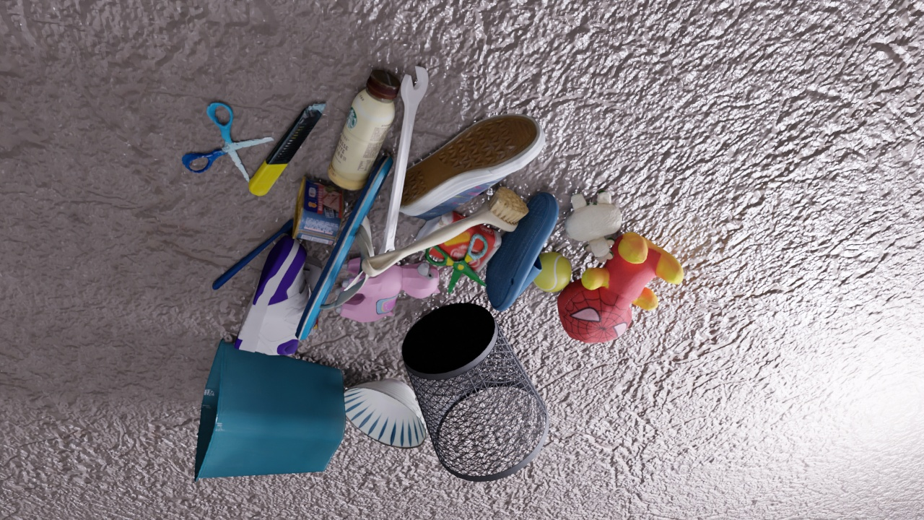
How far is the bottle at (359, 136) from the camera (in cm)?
87.0
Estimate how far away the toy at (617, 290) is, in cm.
108.4
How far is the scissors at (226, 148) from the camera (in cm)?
89.3
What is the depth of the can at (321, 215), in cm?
92.4
